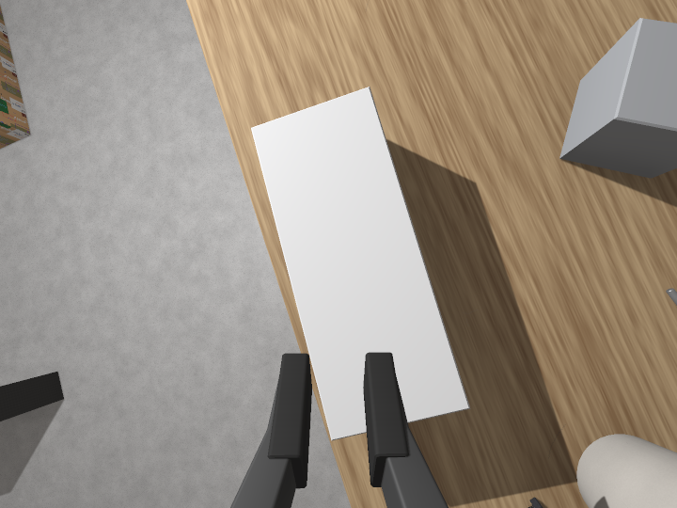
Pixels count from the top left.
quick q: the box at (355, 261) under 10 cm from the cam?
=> Nope.
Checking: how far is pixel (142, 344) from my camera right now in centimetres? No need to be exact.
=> About 124 cm.
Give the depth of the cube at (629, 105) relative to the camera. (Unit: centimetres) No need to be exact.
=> About 17 cm.
